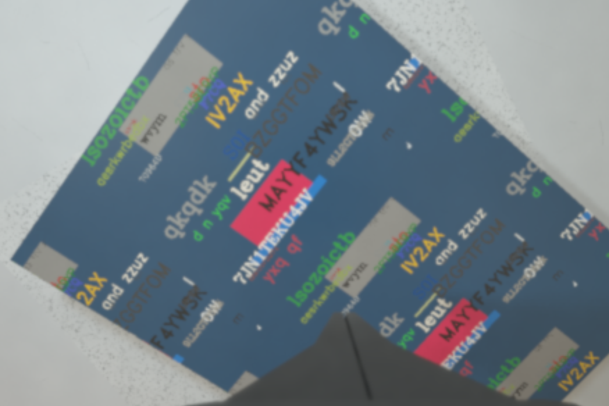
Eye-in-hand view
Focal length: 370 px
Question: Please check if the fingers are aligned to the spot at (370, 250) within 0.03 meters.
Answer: yes

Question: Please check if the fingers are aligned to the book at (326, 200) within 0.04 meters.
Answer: yes

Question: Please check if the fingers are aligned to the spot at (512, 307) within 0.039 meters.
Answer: no

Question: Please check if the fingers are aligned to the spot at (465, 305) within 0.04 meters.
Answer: no

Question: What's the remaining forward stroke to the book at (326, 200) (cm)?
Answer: 5.0 centimeters

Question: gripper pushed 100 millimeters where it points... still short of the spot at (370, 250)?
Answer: no

